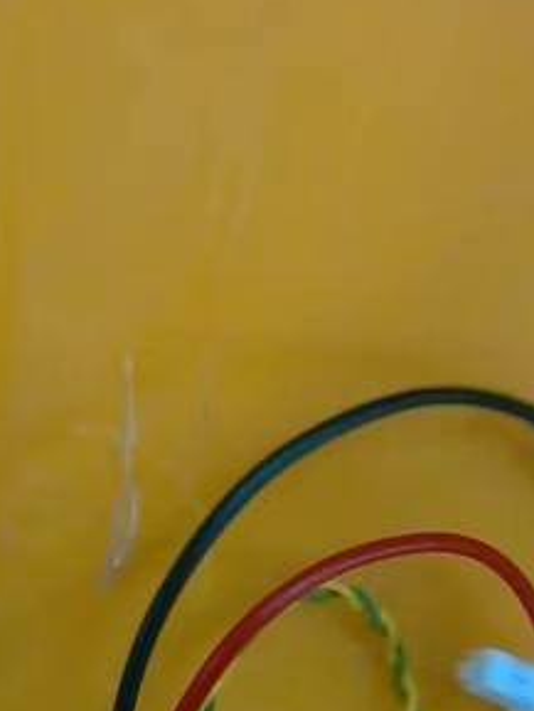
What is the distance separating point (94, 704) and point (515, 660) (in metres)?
0.050

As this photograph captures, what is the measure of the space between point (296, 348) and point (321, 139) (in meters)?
0.021

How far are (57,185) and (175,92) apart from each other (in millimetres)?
14

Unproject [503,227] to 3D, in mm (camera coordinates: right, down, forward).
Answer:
(24, -13, 106)

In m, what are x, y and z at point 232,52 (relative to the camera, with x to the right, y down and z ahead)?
(-0.004, -0.028, 0.097)

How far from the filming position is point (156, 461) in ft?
0.340

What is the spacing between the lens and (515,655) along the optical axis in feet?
0.386

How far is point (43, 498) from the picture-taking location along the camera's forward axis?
4.01 inches

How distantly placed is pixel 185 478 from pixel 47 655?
26mm

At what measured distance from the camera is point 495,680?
115 millimetres

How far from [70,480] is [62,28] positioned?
4.4 cm

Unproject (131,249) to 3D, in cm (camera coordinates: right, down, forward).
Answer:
(-1.4, -1.0, 9.9)

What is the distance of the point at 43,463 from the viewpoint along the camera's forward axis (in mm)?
101

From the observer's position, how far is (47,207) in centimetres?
9.6

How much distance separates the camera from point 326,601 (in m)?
0.111

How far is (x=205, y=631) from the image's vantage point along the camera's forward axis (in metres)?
0.109

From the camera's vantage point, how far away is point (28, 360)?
0.099 metres
